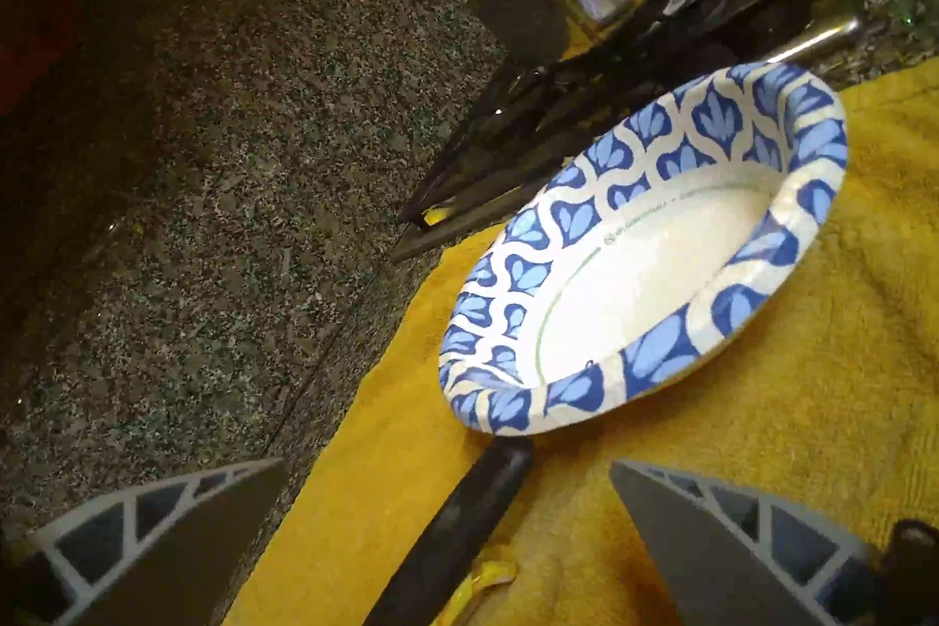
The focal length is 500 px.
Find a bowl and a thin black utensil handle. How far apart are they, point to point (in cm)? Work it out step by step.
Bowl: pixel (668, 231), depth ≈ 22.2 cm
Thin black utensil handle: pixel (435, 567), depth ≈ 16.5 cm
Difference across the image ≈ 16.4 cm
Depth difference = 22.2 - 16.5 = 5.7 cm
Distance = sqrt(difference across the image^2 + depth difference^2) = sqrt(16.4^2 + 5.7^2) = 17.4 cm
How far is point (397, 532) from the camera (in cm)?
25.4
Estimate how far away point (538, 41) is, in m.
0.36
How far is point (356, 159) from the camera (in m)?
0.67
